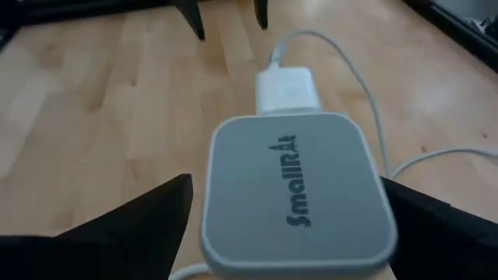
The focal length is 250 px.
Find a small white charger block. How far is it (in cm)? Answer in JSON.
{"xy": [298, 220], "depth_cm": 7.1}
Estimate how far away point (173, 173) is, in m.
0.260
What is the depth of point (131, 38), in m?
0.433
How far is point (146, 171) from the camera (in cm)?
26.4
